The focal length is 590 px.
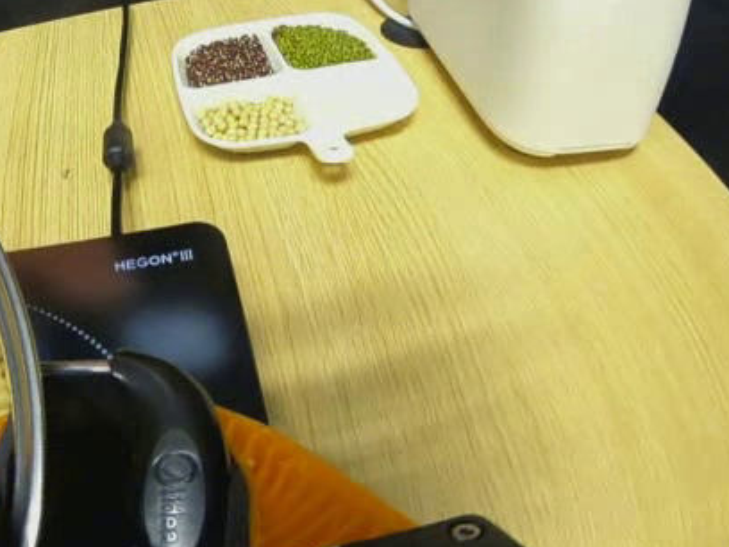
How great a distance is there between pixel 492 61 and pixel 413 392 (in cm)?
22.0

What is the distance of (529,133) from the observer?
0.337 metres

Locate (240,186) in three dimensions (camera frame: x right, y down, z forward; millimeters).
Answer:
(-73, -58, 330)

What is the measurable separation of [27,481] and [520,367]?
225 mm

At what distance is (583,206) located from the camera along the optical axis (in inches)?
13.19

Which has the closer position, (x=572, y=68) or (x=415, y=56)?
(x=572, y=68)

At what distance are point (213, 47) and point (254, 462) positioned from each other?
388 mm

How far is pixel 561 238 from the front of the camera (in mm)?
320

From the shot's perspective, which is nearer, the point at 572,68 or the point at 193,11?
the point at 572,68

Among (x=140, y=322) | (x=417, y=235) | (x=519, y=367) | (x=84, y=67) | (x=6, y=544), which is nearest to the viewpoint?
(x=6, y=544)

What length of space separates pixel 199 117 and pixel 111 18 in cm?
22.8

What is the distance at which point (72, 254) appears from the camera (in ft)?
0.749

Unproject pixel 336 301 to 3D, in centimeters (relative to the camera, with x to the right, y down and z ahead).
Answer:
(-1.3, 1.5, 28.6)

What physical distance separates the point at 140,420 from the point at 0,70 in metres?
0.458

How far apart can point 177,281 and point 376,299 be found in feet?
0.340

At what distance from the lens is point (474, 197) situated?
0.336m

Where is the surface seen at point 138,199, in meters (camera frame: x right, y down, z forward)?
(-0.135, -0.050, 0.321)

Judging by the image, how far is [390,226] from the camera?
318mm

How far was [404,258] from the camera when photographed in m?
0.305

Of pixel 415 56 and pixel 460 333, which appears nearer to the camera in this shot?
pixel 460 333

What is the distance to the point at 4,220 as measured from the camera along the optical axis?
297 millimetres

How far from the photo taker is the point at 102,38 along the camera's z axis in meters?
0.435

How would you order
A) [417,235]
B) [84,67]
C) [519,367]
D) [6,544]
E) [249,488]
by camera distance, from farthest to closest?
1. [84,67]
2. [417,235]
3. [519,367]
4. [249,488]
5. [6,544]
